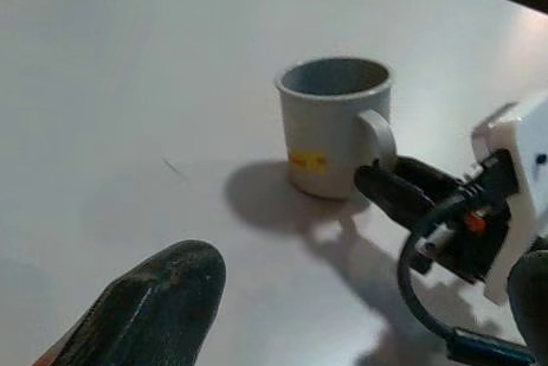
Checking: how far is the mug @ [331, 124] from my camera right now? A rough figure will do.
Estimated at 31 centimetres.

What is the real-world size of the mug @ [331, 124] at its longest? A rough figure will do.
It's about 10 centimetres long.

